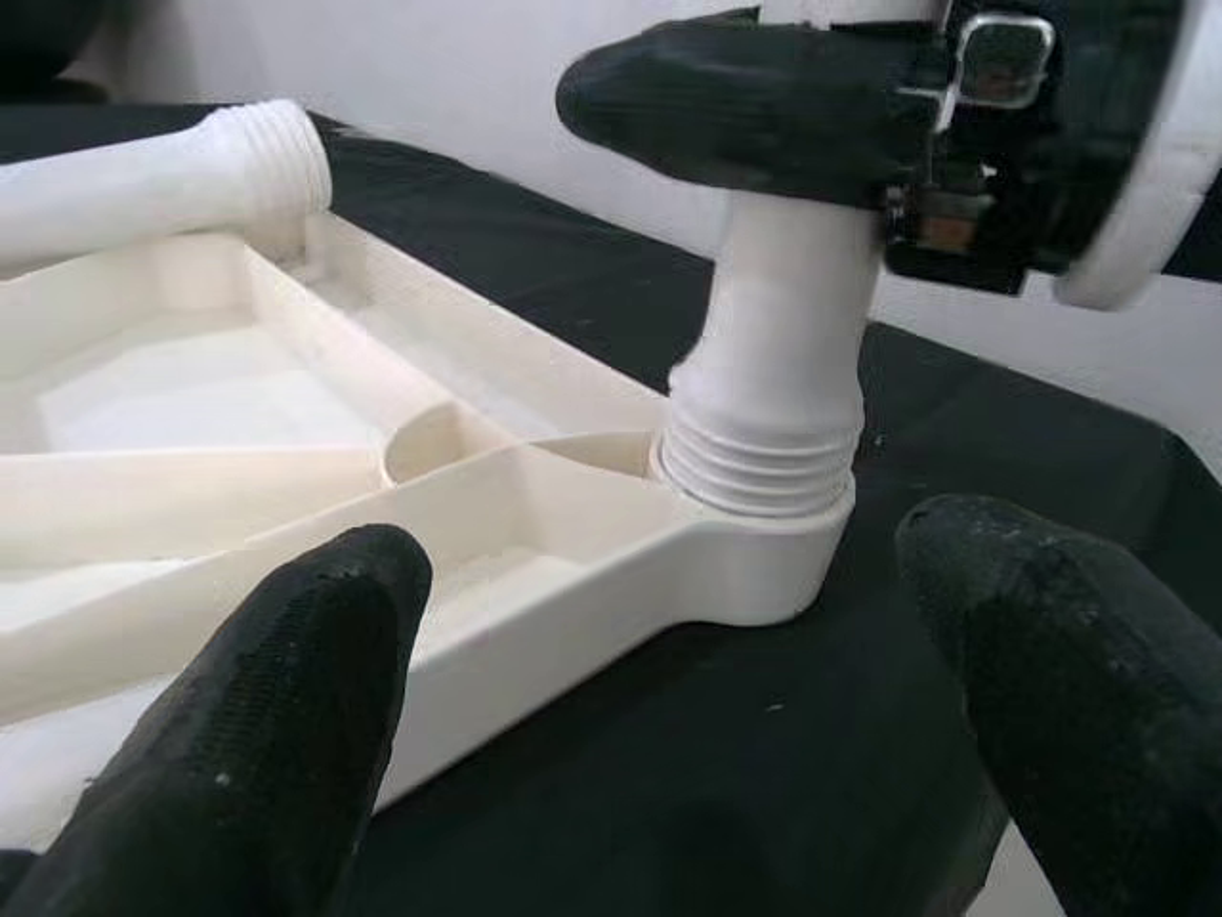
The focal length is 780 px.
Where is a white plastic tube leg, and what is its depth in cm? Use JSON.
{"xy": [249, 163], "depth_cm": 35.7}
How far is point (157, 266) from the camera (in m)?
0.349
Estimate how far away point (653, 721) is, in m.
0.202
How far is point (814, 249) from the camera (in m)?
0.175
